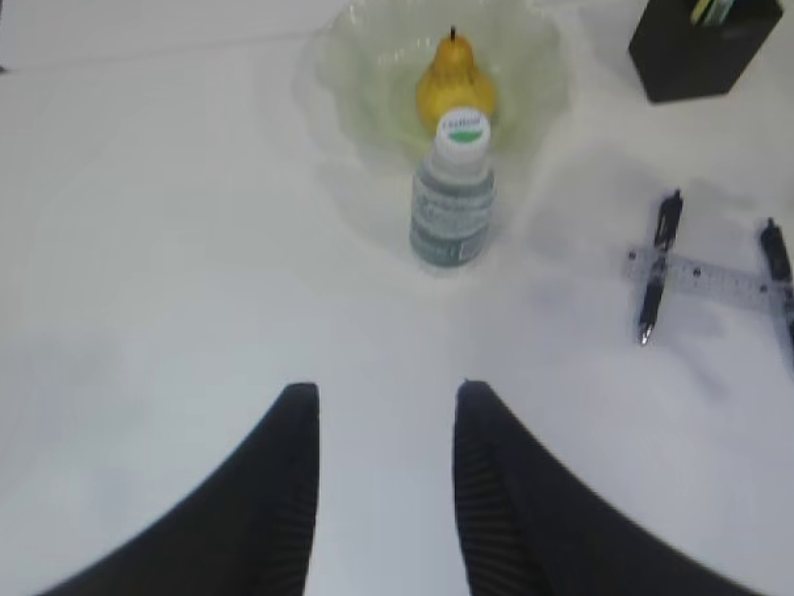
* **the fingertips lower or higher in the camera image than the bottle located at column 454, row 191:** Lower.
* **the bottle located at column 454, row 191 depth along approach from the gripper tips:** 30.9 cm.
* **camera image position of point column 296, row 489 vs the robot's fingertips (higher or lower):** Lower.
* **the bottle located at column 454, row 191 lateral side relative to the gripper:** Right.
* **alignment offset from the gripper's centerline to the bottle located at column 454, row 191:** Right by 4.8 cm, down by 3.7 cm.
